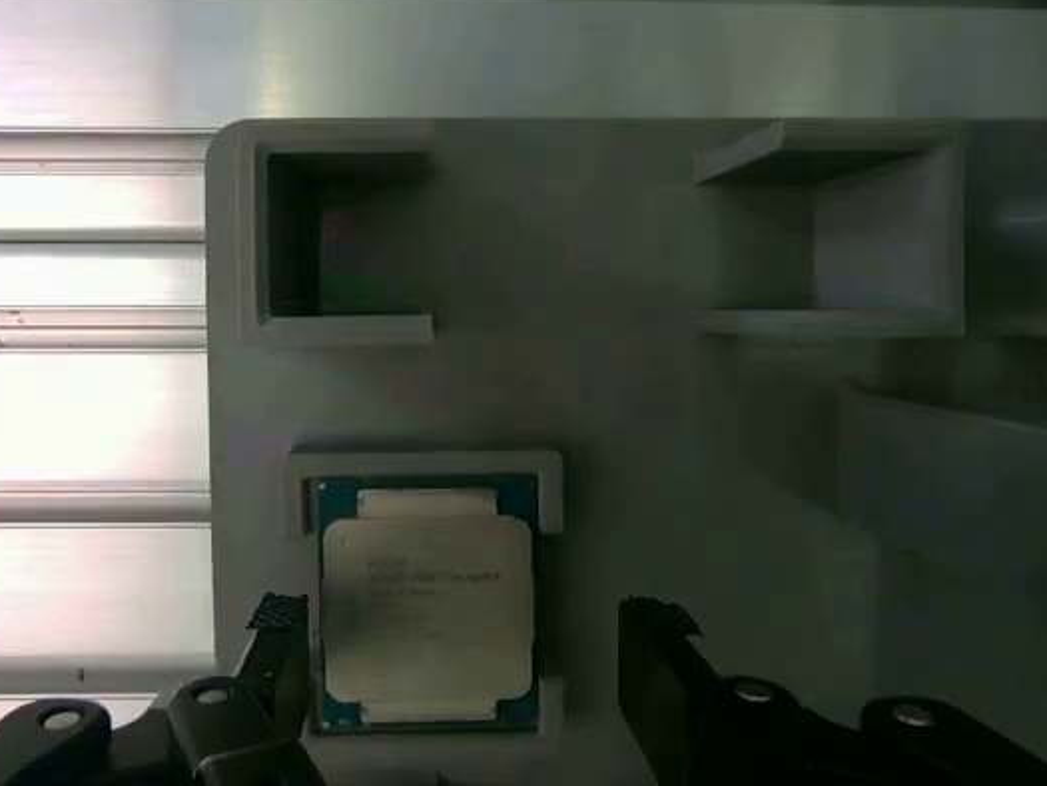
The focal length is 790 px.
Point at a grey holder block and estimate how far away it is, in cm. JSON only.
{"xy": [864, 236], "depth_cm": 15.5}
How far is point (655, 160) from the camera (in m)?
0.173
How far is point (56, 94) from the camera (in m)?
0.174
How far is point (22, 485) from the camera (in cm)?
17.7
